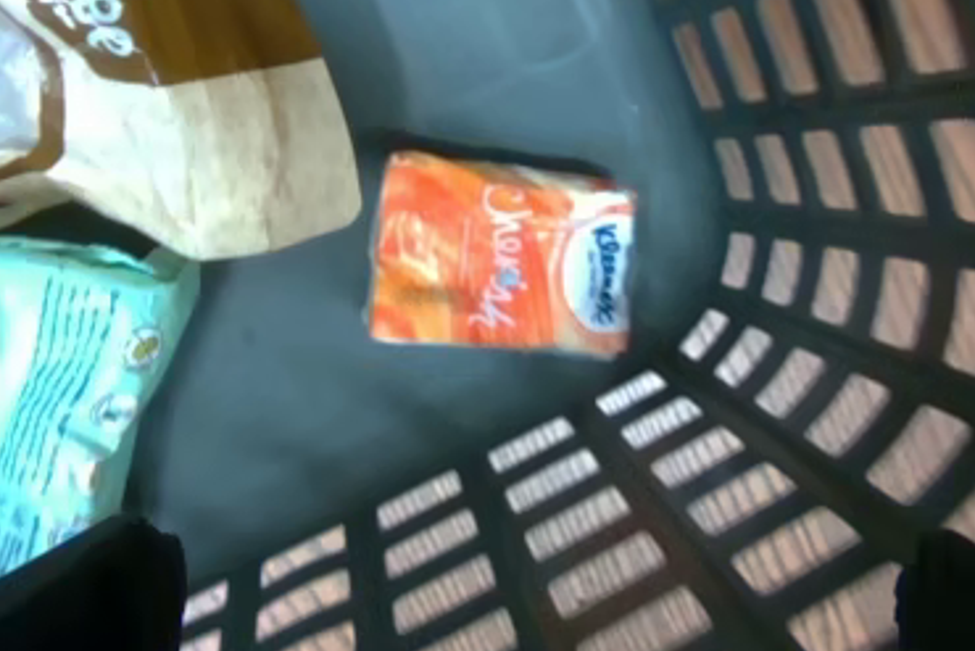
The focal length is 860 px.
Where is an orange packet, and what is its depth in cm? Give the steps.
Location: (507, 235)
Edges: (376, 244), (628, 263)
Apparent size = sqrt((628 - 376)**2 + (263 - 244)**2) = 253 px
True size ~ 7.2 cm
Depth = focal length * true size / apparent size = 860 * 7.2 / 253 = 24.5 cm
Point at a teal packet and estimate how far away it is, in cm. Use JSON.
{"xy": [25, 333], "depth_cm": 21.7}
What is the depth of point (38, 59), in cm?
19.2
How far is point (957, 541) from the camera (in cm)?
8.8
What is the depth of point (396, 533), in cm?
23.7
